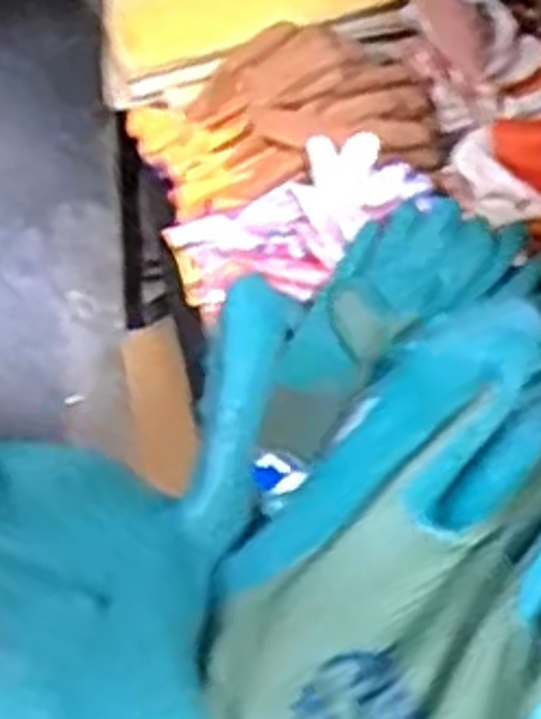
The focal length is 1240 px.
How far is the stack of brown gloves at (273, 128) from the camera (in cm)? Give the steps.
Edges: (134, 142), (426, 86)
Real span ≈ 25.9 cm
Apparent span = √((426 - 134)² + (142 - 86)²) = 297 px
Depth = focal length × real span / apparent span = 1240 × 25.9 / 297 = 108.1 cm
